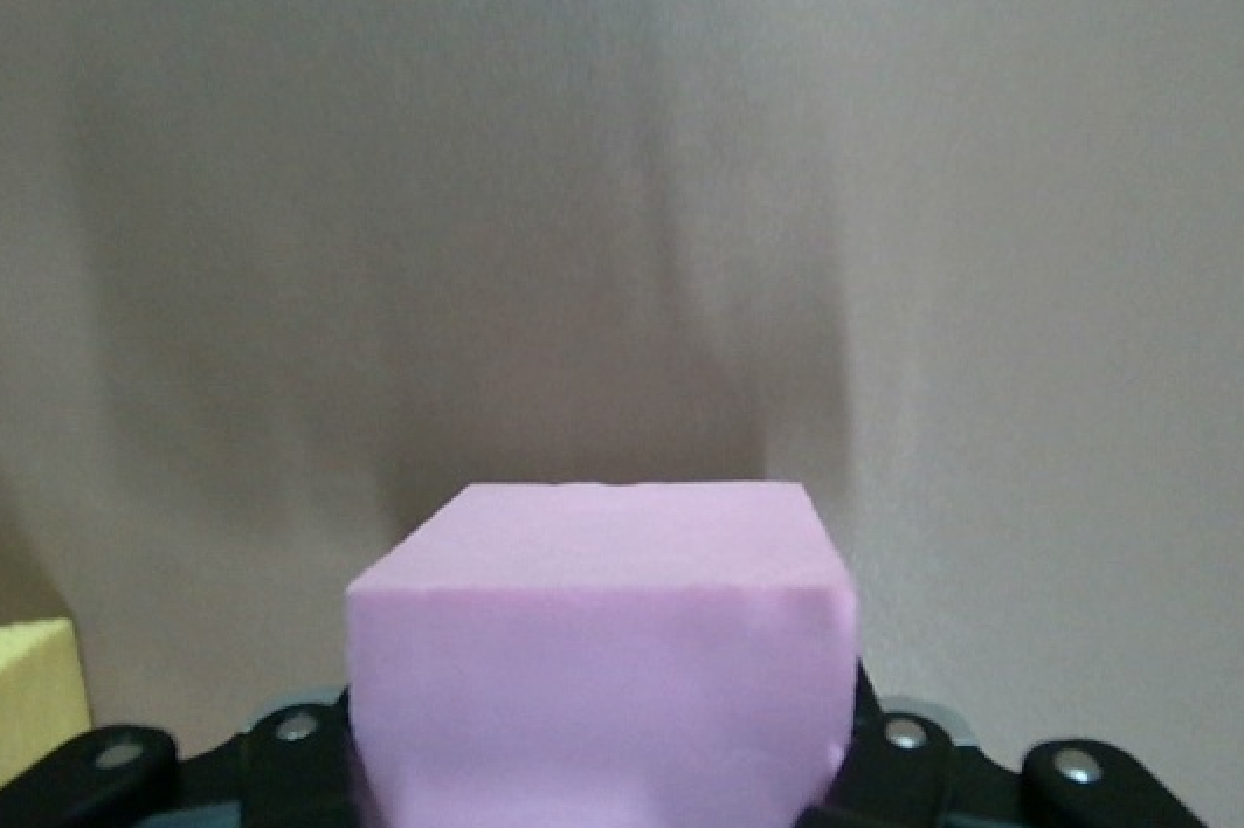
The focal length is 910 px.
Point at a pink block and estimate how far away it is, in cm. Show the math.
Position in the image: (599, 677)
Edges: (352, 685), (853, 680)
Apparent span = sqrt((853 - 352)^2 + (685 - 680)^2) = 501 px
Physical span ≈ 6.0 cm
Distance from the camera = focal length * physical span / apparent span = 910 * 6.0 / 501 = 10.9 cm
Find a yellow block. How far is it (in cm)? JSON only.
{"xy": [8, 700], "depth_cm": 16.1}
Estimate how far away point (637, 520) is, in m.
0.144
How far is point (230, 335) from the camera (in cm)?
17.7
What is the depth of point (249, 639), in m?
0.182
